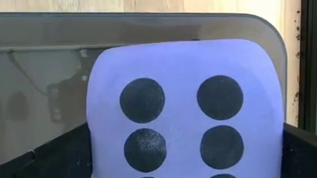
Going by the hand-eye camera, the hand must shift toward the purple die located at <184, 128> up.
